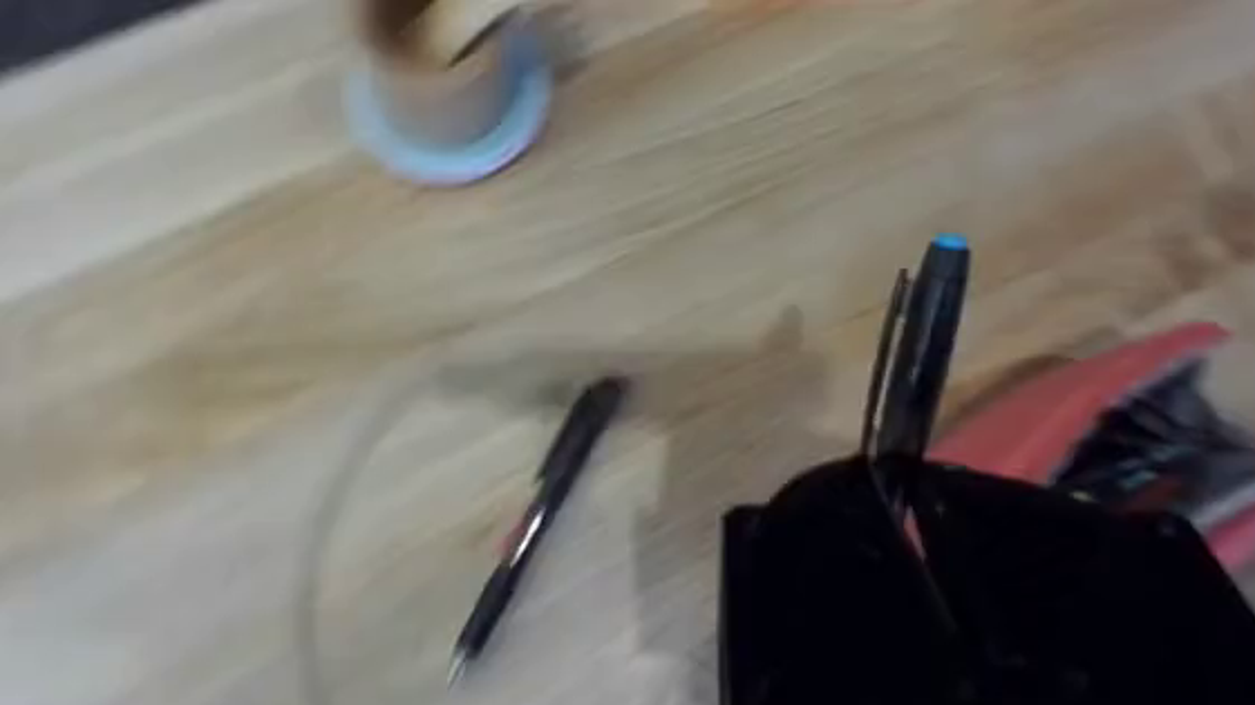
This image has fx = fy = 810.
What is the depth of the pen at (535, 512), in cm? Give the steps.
Real span ≈ 13.7 cm
Edge pixels: (452, 661), (612, 376)
Apparent span = √((612 - 452)² + (661 - 376)²) = 327 px
Depth = focal length × real span / apparent span = 810 × 13.7 / 327 = 33.9 cm
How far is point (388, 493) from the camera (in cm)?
34.8
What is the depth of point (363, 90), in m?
0.342
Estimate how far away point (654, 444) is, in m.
0.364
